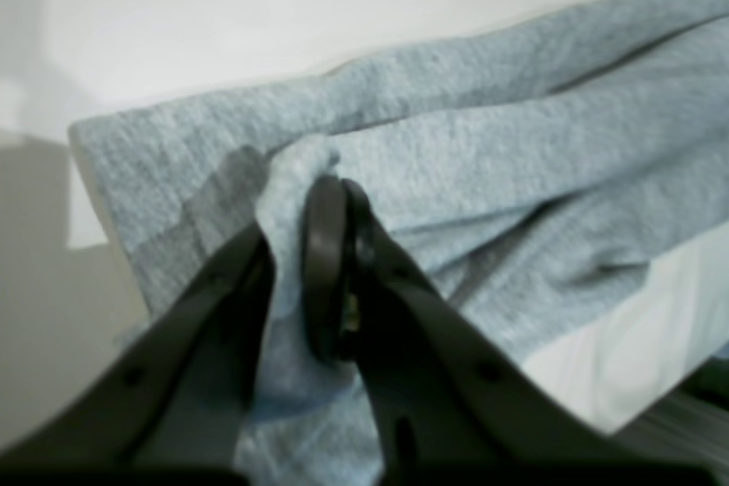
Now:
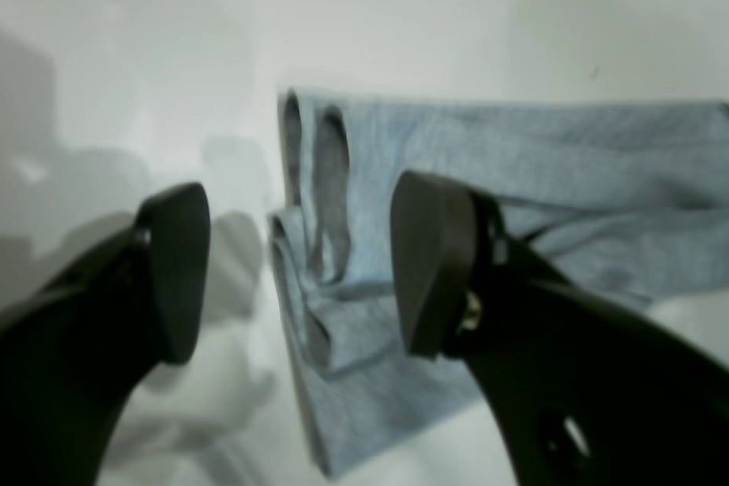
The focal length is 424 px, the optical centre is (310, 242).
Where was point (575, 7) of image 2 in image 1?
out of view
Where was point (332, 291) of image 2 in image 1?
hidden
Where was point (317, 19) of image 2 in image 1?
[117, 1]
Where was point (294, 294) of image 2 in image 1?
hidden
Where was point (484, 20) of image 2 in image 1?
out of view
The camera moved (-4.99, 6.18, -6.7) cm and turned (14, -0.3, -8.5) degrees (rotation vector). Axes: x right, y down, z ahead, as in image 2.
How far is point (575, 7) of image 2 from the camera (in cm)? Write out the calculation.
Match in image 1: out of view, so can't triangulate
Depth ≈ 28.4 cm
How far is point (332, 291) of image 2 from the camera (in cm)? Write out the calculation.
Match in image 1: hidden, so can't triangulate
Depth ≈ 20.9 cm
